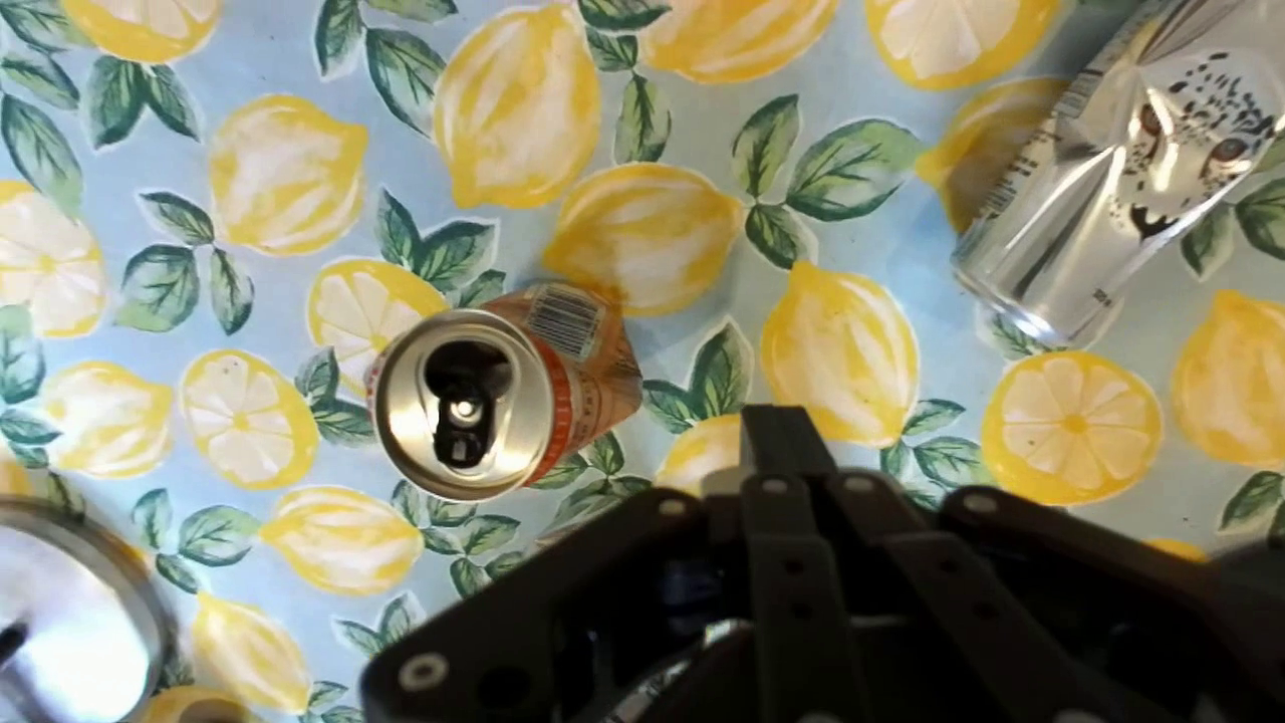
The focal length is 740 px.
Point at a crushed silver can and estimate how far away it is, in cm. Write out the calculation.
Position in the image: (1162, 127)
Edge pixels: (1067, 91), (1203, 214)
Size in pixels = sqrt((1203 - 1067)**2 + (214 - 91)**2) = 183 px
Real size ~ 6.1 cm
Distance from the camera = focal length * real size / size in pixels = 740 * 6.1 / 183 = 24.7 cm
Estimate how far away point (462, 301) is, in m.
0.347
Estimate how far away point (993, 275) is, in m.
0.272
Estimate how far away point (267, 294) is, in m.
0.357
